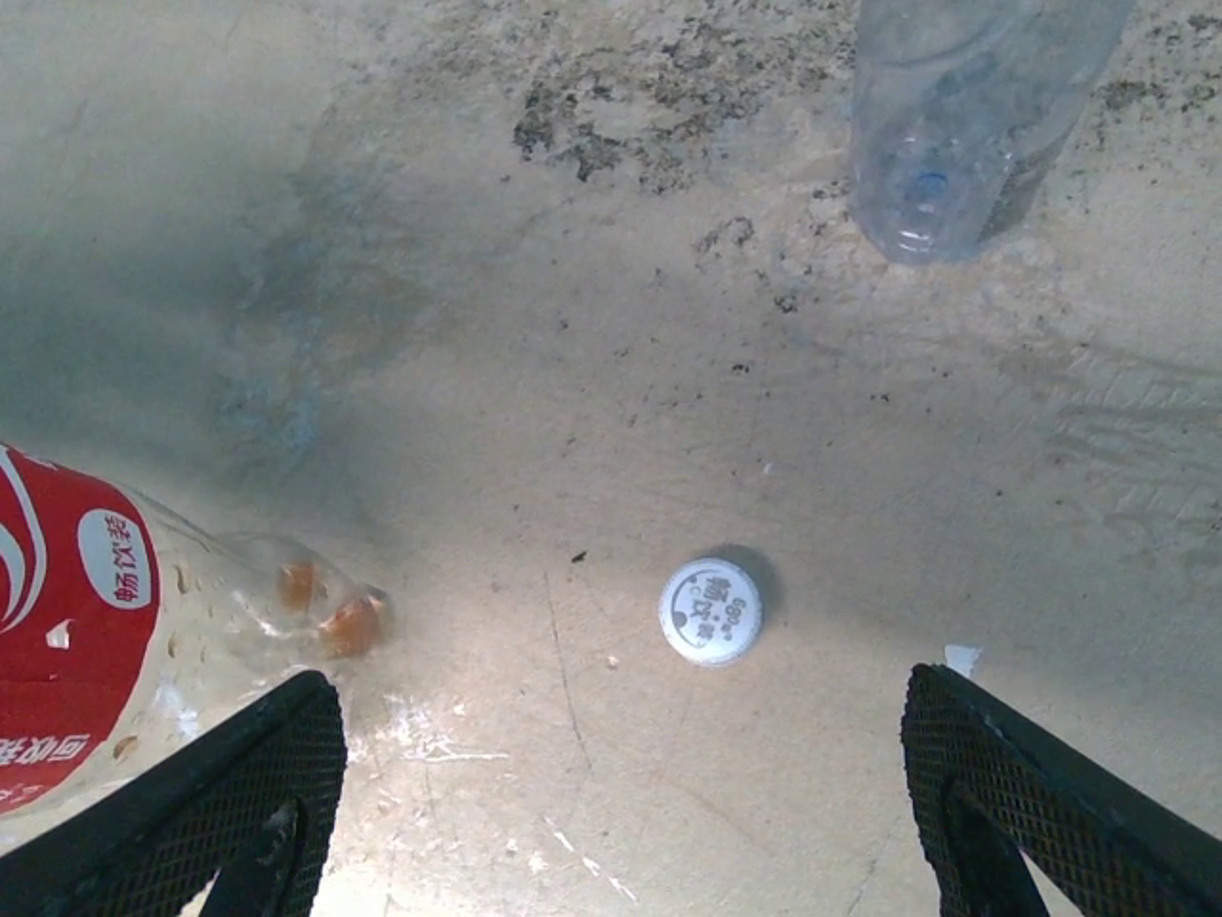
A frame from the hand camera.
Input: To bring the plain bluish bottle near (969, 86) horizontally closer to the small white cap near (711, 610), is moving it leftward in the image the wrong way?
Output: No
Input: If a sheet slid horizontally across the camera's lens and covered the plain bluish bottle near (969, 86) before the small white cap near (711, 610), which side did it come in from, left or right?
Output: Right
